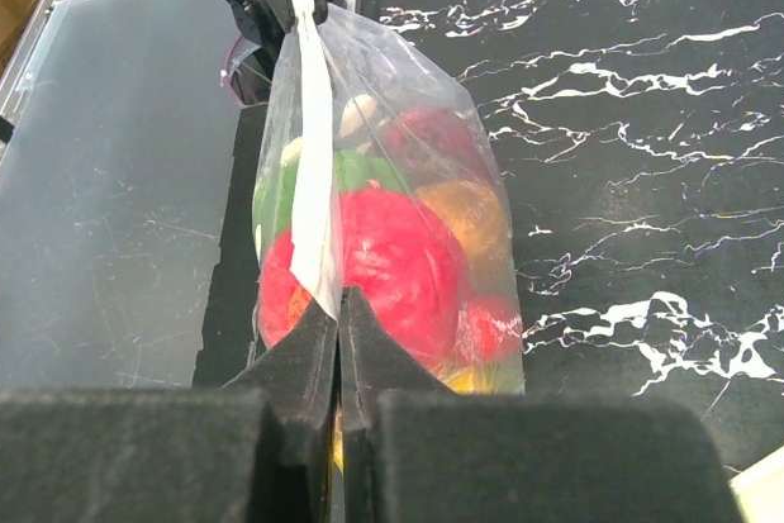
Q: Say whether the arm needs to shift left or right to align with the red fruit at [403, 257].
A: Right
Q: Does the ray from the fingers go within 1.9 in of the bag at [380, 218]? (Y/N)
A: Y
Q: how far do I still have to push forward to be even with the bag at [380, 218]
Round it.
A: 3 cm
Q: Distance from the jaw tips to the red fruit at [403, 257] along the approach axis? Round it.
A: 2 cm
